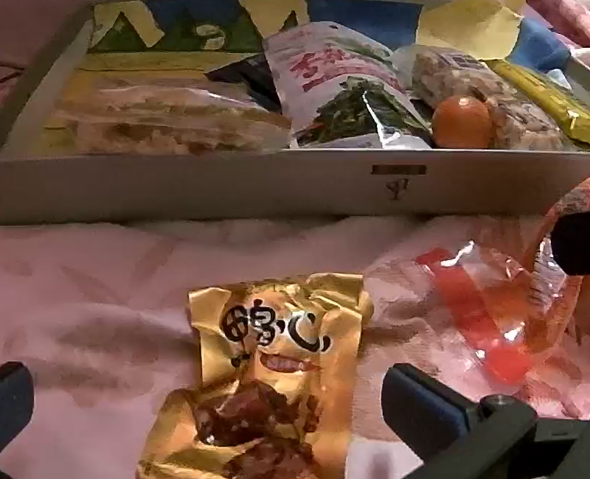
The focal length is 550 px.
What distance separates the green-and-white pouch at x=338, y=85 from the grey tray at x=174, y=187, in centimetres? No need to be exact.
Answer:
About 11 cm.
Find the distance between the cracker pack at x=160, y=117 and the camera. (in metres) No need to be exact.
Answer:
About 0.20 m.
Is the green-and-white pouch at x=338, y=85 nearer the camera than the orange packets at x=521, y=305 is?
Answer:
No.
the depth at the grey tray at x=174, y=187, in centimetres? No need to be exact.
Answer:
About 22 cm.
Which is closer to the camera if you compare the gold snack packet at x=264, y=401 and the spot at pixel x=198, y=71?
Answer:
The gold snack packet at x=264, y=401.
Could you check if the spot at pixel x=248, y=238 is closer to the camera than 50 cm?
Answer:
Yes.
